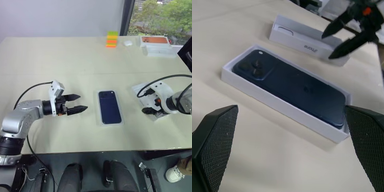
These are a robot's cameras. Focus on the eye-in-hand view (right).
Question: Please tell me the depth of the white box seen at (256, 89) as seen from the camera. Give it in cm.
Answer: About 18.5cm.

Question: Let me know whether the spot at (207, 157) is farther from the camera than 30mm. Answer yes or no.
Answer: Yes.

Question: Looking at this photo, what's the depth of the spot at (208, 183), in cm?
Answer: About 5.9cm.

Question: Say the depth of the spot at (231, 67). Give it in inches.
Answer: About 7.9in.

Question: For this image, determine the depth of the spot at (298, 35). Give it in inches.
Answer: About 14.8in.

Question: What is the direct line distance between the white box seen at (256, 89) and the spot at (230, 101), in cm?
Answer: About 3.3cm.

